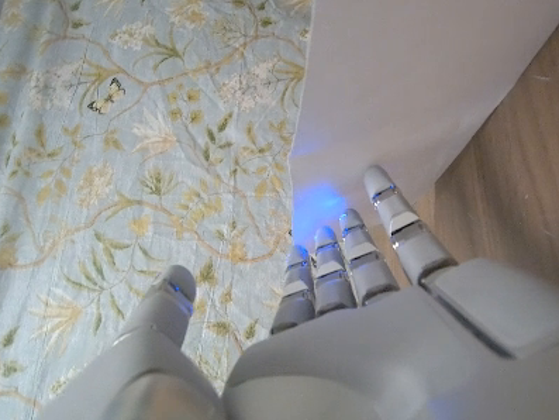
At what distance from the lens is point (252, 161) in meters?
0.638

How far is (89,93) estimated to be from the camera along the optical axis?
71.1 cm

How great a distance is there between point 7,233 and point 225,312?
0.429 meters

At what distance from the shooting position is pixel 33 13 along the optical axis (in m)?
0.784

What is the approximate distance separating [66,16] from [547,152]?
3.095ft

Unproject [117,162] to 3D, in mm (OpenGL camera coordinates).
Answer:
(-314, 82, -659)

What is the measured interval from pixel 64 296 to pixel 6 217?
0.612 feet

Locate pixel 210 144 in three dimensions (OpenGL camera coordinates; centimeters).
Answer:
(-13.4, 11.8, -65.7)

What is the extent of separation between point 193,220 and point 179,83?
0.923 feet

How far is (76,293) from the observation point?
0.587 metres

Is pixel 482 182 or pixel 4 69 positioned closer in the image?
pixel 482 182

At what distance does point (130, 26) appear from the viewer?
75.8 cm

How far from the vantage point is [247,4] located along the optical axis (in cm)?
75.9

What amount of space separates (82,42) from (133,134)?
0.245 meters

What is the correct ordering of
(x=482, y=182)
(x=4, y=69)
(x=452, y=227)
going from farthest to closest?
(x=4, y=69) → (x=452, y=227) → (x=482, y=182)

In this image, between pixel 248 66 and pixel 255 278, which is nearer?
pixel 255 278

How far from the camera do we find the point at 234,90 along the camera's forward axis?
2.264 feet

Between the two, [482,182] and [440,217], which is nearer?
[482,182]

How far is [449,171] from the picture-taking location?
244mm

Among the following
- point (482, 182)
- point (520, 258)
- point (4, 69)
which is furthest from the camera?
point (4, 69)

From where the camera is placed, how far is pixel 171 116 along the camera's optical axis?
68.2 centimetres

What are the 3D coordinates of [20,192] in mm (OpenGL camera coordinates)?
(-490, 27, -653)

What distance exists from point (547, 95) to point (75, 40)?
2.885ft
